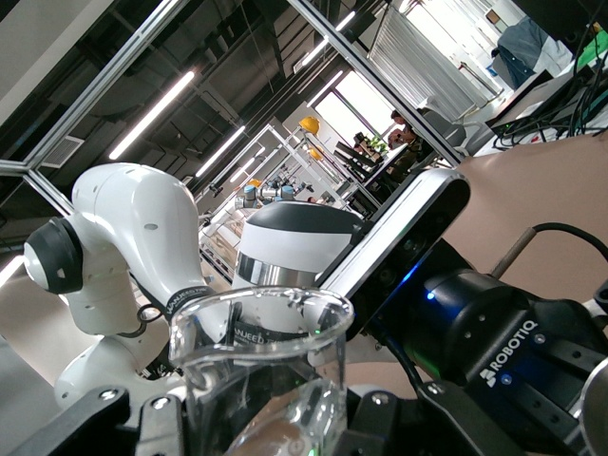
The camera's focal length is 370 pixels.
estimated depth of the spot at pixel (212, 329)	0.128 m
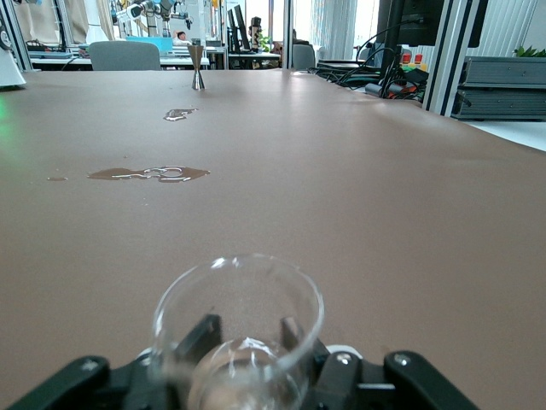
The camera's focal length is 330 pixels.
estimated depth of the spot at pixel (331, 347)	0.160 m
